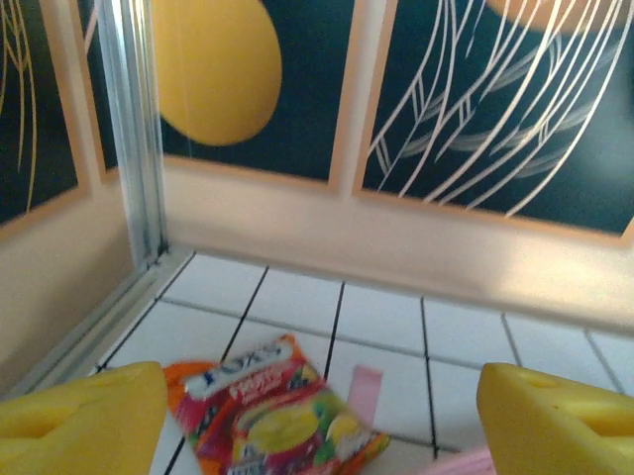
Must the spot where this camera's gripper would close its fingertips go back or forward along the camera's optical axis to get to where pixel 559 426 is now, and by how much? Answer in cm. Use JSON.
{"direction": "back", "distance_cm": 2.8}

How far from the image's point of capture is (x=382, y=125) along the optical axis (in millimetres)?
440

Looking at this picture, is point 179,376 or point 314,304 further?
point 314,304

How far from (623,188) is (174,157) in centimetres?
52.7

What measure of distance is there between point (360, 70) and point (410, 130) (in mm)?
85

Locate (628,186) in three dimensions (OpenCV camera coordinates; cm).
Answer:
(34.3, -5.8, 42.4)

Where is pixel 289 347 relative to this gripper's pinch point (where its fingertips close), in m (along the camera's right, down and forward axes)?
(-0.025, 0.065, 0.267)

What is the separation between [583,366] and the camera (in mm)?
423

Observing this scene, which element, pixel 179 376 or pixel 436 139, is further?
pixel 436 139

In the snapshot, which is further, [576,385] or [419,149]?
[419,149]

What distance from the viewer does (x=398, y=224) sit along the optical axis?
491 mm

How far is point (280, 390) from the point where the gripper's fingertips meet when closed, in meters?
0.236

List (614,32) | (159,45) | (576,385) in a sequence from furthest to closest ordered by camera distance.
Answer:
(159,45) → (614,32) → (576,385)

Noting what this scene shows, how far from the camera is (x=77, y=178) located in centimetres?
41.0

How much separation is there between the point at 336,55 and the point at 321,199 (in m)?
0.166

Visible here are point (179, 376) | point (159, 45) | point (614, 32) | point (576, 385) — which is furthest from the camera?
point (159, 45)

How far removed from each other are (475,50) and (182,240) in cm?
43.3

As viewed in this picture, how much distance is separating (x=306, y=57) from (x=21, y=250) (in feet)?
1.106

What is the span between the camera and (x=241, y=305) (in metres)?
0.443

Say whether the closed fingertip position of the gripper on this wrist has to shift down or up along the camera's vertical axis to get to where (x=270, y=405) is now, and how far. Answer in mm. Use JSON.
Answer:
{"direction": "down", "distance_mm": 93}

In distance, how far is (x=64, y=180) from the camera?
394mm

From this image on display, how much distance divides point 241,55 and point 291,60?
57 mm

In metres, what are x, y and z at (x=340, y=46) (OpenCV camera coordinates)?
(0.026, -0.203, 0.408)

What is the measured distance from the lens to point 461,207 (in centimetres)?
46.8

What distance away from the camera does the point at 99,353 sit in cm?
36.4

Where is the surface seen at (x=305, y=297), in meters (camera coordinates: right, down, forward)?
(-0.011, 0.069, 0.468)

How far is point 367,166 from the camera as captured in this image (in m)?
0.465
